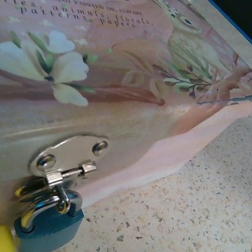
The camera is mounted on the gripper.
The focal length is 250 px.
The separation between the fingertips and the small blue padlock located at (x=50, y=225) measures 0.03 meters.
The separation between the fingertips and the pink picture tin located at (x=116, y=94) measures 0.05 meters.
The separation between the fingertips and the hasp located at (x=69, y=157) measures 0.04 meters.
